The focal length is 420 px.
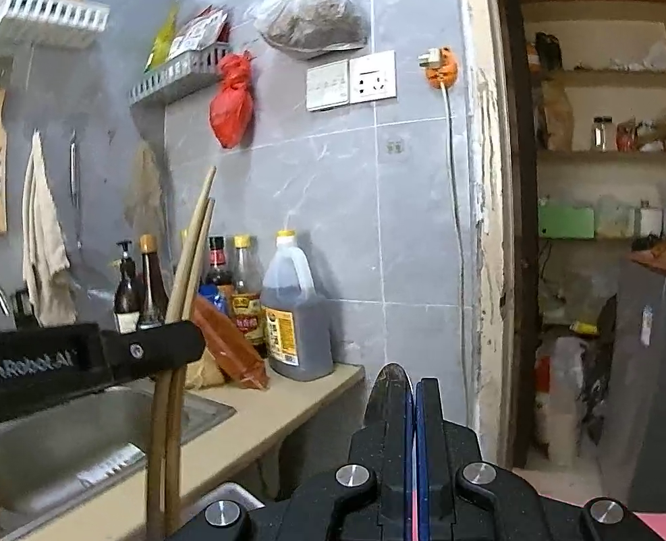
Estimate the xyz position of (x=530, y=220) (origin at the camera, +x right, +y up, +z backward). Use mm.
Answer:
(691, 182, -1346)

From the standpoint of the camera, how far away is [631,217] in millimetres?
1413

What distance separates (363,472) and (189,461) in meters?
0.457

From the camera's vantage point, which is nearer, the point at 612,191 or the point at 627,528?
the point at 627,528

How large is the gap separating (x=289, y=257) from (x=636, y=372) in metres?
0.963

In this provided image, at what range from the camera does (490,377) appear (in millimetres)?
625

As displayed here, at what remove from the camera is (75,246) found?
0.760 meters

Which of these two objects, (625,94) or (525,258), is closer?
(525,258)

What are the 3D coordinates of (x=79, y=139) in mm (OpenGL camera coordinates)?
(-560, 281, -747)

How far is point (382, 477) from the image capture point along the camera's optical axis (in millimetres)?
78

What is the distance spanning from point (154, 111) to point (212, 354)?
0.637 m

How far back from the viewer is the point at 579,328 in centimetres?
153.0

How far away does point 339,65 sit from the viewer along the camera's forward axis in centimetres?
66.1

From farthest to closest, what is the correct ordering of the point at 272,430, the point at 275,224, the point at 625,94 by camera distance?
the point at 625,94 → the point at 275,224 → the point at 272,430

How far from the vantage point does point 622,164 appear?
1.490m

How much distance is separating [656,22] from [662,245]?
128.2 cm

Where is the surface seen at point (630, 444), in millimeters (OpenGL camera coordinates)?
(812, -492, -862)

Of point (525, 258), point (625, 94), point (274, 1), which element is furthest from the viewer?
point (625, 94)

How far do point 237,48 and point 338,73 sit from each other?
288mm

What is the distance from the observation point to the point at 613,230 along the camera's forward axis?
146.3 centimetres

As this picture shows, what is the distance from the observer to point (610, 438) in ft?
3.580

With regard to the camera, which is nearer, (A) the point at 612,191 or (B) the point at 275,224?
(B) the point at 275,224

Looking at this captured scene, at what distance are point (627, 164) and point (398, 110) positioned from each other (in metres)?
1.490
